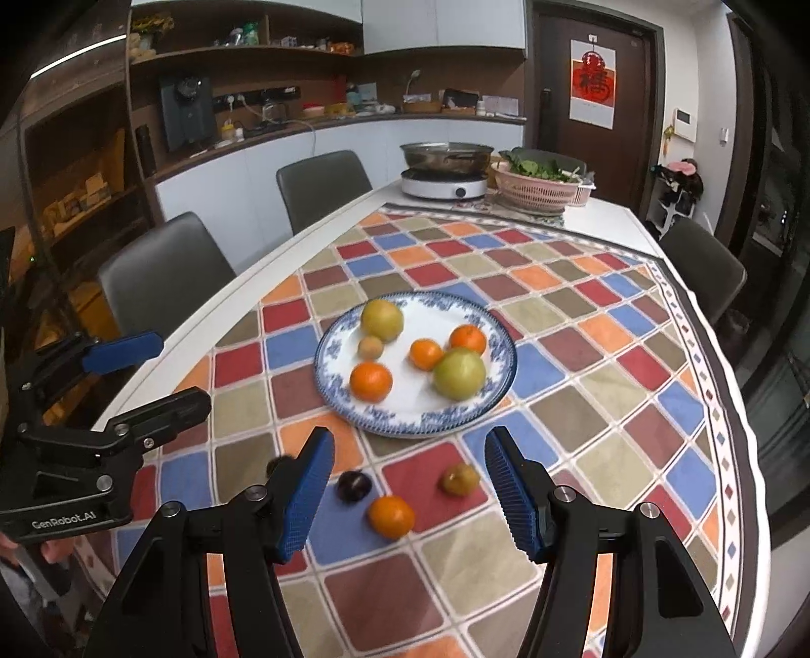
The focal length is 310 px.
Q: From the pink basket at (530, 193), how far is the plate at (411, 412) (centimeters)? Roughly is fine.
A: 62 cm
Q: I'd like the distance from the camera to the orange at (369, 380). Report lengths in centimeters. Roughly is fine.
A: 28 cm
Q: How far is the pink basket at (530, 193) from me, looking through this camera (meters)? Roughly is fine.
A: 0.64 m
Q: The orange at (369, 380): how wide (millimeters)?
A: 39 mm
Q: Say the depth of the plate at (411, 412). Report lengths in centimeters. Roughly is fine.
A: 28 cm
